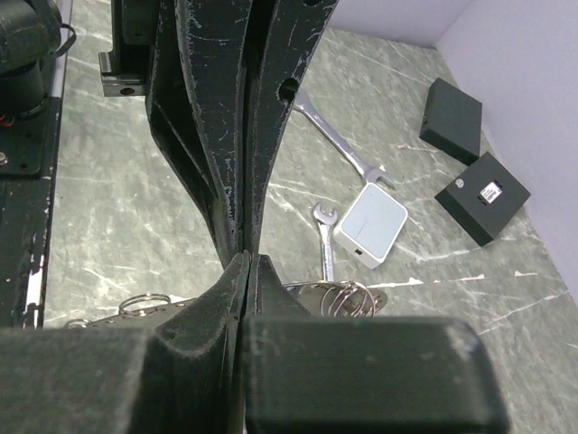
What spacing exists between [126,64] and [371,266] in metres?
0.394

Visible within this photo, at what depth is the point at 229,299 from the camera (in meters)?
0.097

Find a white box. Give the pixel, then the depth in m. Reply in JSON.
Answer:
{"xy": [371, 224], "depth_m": 0.504}

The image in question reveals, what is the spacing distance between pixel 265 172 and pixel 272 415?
0.124 m

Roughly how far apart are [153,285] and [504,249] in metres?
0.513

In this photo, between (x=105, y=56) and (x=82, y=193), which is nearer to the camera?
(x=105, y=56)

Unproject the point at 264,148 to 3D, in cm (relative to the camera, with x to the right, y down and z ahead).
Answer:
(-0.9, -2.5, 14.3)

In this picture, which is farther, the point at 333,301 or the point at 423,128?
the point at 423,128

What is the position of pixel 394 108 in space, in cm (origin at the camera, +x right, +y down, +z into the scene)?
(18.0, -18.8, 68.6)

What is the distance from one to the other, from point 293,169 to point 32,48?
317 millimetres

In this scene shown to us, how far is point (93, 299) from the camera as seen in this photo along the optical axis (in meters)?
0.358

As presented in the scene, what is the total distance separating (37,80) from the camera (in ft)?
1.276

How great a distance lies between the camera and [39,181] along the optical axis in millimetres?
391

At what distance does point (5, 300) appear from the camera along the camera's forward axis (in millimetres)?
330

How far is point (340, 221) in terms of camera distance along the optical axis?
492 millimetres

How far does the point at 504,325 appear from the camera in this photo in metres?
0.532

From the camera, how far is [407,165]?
622mm

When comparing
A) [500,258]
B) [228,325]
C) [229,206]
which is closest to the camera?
[228,325]
